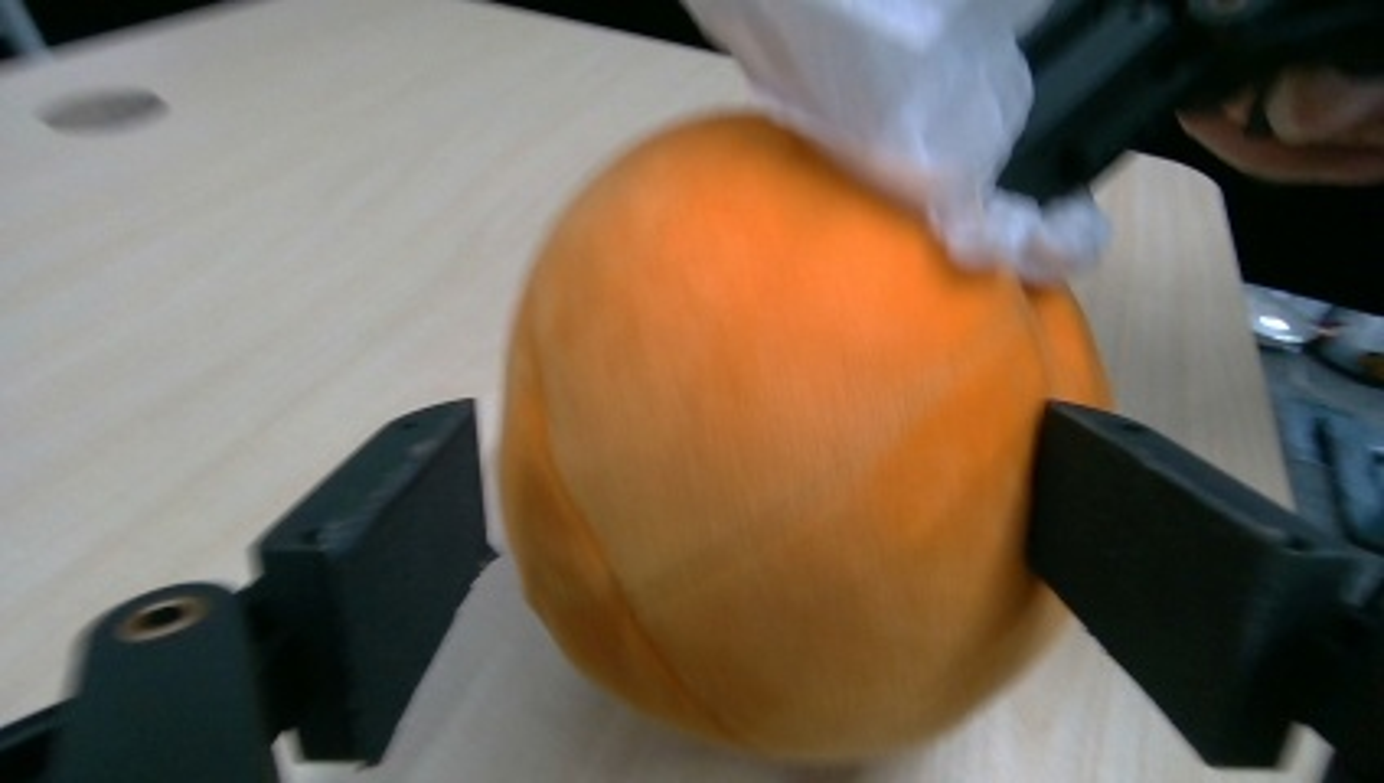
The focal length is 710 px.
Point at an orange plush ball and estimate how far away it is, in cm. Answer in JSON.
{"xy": [781, 383], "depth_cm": 8.6}
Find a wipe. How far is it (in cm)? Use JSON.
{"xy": [892, 76], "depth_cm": 9.4}
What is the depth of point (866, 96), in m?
0.096
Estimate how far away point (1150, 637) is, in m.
0.074
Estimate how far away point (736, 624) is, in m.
0.098
